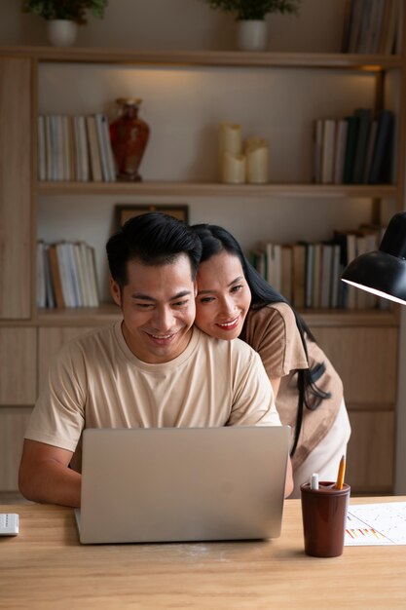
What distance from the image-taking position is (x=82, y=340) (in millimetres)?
2184

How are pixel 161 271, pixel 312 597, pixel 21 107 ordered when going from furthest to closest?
pixel 21 107, pixel 161 271, pixel 312 597

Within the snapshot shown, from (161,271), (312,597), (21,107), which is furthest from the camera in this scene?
(21,107)

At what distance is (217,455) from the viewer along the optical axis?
5.73ft

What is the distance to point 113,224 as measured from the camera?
178 inches

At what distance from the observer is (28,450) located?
6.91ft

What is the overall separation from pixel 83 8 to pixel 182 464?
9.82 ft

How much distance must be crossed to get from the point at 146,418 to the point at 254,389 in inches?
10.0

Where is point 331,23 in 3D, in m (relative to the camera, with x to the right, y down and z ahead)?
(0.60, -1.30, 4.50)

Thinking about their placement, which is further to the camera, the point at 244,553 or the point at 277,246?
the point at 277,246

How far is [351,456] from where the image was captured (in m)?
4.31

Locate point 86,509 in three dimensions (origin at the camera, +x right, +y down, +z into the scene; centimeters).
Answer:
(-21, 37, 175)

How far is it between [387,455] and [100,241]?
1638 millimetres

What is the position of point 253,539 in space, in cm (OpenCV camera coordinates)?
(9, 44, 182)

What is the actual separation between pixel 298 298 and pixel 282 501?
2682 mm

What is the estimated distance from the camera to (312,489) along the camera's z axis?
1.73 metres

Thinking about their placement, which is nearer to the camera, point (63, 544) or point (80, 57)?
point (63, 544)

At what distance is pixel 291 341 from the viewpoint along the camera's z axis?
8.36 feet

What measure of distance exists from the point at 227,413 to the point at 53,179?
2287 mm

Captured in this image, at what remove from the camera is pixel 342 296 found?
446 cm

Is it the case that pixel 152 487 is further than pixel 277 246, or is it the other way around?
pixel 277 246

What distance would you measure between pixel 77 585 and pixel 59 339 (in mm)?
2622

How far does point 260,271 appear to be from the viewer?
14.4 feet
